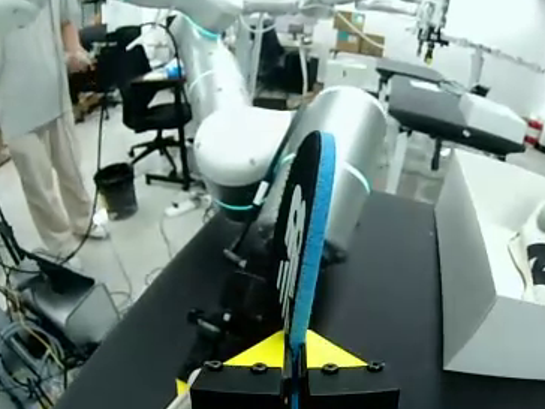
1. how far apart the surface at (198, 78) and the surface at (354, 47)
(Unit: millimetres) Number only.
3761
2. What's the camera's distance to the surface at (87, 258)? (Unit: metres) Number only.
1.509
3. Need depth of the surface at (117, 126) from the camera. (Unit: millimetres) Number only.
3284
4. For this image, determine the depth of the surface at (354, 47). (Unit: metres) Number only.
3.612
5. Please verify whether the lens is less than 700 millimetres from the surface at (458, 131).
No
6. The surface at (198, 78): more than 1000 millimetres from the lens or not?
No
